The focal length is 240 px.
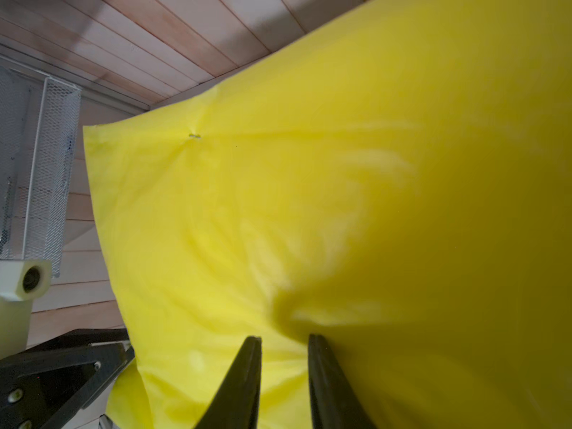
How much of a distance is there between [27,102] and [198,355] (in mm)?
570

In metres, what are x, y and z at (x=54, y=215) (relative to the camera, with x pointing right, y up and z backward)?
(-0.426, -0.002, -0.451)

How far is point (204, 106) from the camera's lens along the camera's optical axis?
116 mm

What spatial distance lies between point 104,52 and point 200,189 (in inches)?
18.53

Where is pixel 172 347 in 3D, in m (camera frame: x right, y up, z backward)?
(-0.064, -0.070, -0.138)

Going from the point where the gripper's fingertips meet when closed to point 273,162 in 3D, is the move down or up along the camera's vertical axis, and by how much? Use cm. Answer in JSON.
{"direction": "up", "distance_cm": 6.9}

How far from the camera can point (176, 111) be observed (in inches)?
5.05

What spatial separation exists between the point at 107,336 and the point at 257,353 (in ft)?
0.565

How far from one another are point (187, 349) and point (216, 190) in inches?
3.31

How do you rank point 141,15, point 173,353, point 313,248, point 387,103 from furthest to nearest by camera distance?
point 141,15, point 173,353, point 313,248, point 387,103

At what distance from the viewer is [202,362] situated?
0.128m

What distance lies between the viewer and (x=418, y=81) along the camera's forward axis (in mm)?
66

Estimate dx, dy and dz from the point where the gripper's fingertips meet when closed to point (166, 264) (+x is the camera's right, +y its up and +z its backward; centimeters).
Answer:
(-6.8, 2.5, -3.7)

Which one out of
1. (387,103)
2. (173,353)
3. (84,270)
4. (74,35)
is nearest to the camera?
(387,103)

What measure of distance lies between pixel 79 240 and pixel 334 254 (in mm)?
658

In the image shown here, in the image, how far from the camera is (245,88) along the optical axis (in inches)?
3.99

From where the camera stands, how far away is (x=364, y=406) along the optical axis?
0.082 m

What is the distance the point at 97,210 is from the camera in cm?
17.4

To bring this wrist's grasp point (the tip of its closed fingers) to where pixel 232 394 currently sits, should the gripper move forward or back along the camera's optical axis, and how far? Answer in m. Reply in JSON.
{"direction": "back", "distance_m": 0.030}

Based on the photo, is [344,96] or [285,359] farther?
[285,359]

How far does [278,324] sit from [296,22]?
338mm

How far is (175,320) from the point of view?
133 millimetres

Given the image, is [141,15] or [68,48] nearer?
[141,15]

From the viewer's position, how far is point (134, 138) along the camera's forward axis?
0.491 feet

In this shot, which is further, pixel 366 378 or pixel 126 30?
pixel 126 30

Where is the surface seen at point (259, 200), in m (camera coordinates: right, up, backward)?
(-0.011, 0.005, -0.098)

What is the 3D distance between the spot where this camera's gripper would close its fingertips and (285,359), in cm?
1.0
